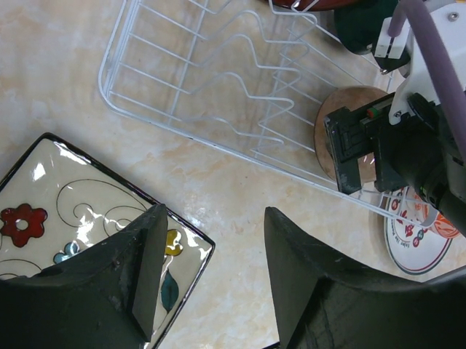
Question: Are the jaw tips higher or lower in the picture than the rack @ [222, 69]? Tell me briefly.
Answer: The jaw tips are lower in the picture.

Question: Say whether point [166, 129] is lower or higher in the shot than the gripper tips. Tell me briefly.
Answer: Point [166, 129] is higher in the shot.

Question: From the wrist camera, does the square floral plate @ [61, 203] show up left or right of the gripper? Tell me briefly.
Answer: left

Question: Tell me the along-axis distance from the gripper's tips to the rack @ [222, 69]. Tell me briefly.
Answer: Roughly 10 in.

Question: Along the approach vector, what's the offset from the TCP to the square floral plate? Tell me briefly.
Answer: Still 3 in.

